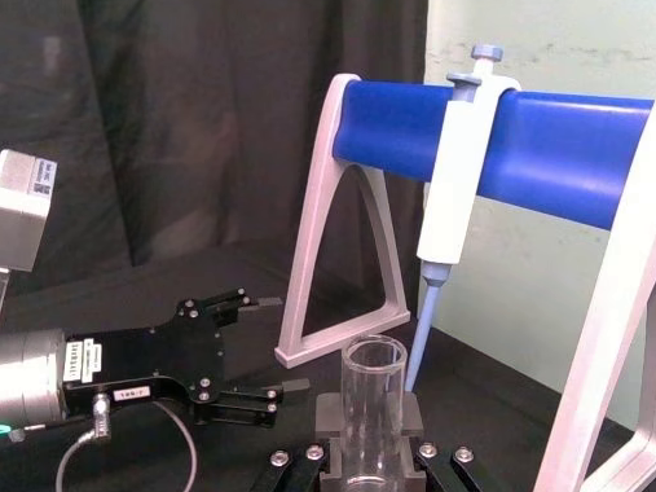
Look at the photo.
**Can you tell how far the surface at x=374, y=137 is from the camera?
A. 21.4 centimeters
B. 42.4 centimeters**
B

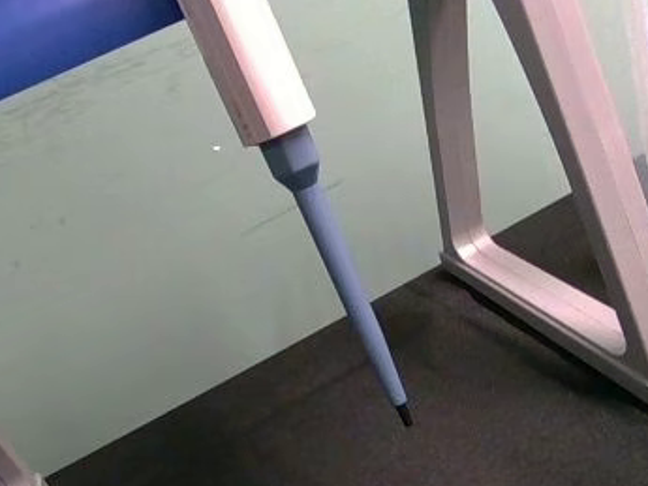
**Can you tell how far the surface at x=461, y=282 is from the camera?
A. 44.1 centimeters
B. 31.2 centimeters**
A

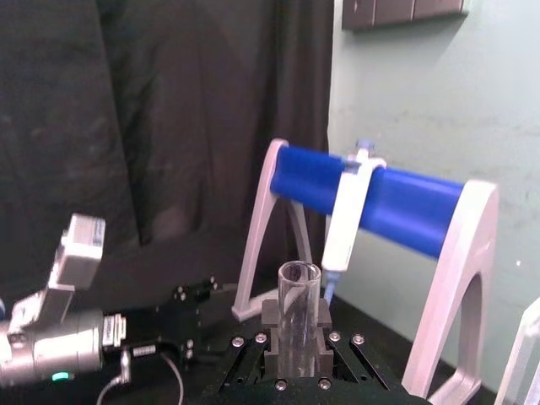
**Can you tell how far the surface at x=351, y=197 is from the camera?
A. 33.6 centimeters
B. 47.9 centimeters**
A

